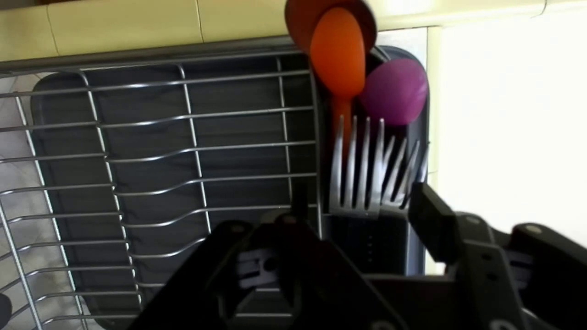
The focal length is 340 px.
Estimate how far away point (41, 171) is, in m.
0.342
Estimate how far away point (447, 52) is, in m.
0.327
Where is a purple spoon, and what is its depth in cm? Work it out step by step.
Location: (397, 91)
Opposite edges: (367, 77), (425, 103)
Size in pixels = √((425 - 367)² + (103 - 77)²) = 64 px
True size ≈ 3.2 cm
Distance from the camera = focal length · true size / size in pixels = 340 · 3.2 / 64 = 17.0 cm
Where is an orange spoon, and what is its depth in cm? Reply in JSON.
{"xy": [339, 54], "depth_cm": 16.2}
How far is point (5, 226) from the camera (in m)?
0.311
